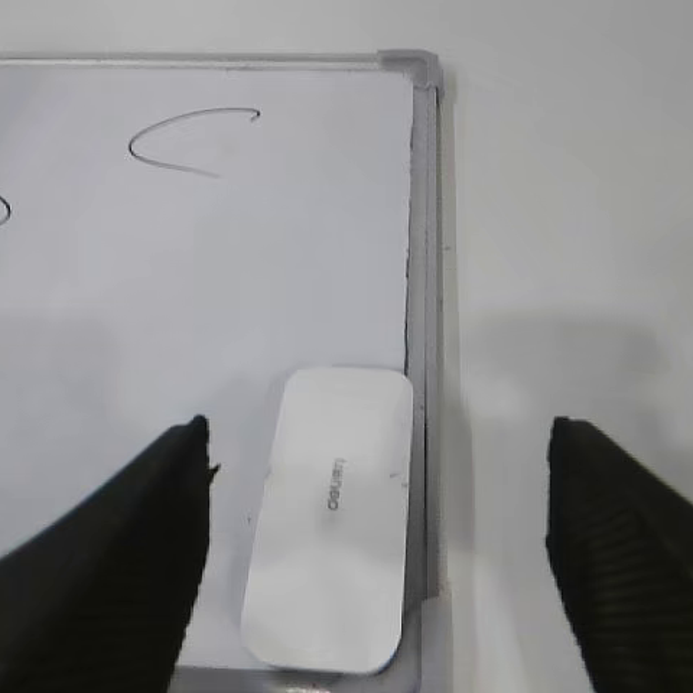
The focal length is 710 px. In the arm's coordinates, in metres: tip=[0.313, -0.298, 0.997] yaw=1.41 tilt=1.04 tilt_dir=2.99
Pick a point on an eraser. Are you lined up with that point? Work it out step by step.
Eraser: at (329, 519)
Spot straight below the gripper: (373, 663)
Gap right in the image ≈ -0.018 m
Gap up in the image ≈ 0.054 m
Image right, in the arm's axes = (cos(yaw), sin(yaw)) = (cos(1.41), sin(1.41)) = (0.160, 0.987)
Image up, in the arm's axes = (-sin(yaw), cos(yaw)) = (-0.987, 0.160)
Move = gap right · image right + gap up · image up = -0.018 · (0.160, 0.987) + 0.054 · (-0.987, 0.160) = (-0.056, -0.009) m
New position = tip + move = (0.313, -0.298) + (-0.056, -0.009) = (0.257, -0.307) m
Distance to move = √((-0.056)² + (-0.009)²) = 0.057 m
Lined up (within 0.02 m)? 0.057 ≥ 0.02, so no
